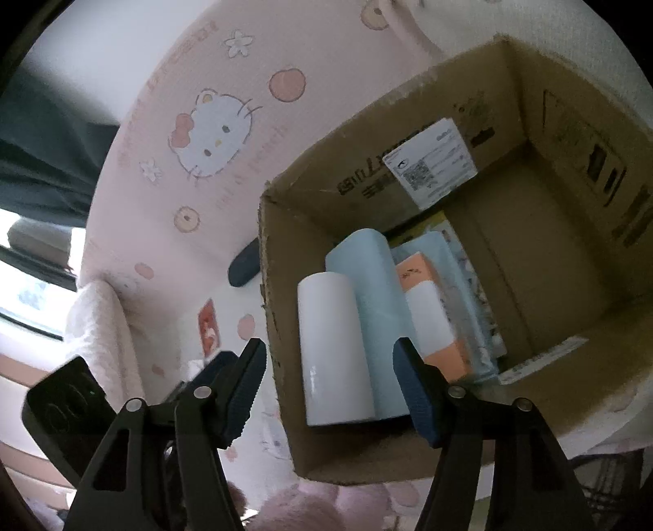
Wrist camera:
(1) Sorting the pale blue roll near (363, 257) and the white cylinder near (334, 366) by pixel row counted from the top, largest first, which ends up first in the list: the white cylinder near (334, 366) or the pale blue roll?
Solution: the white cylinder
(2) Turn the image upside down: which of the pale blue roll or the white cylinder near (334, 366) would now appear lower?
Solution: the pale blue roll
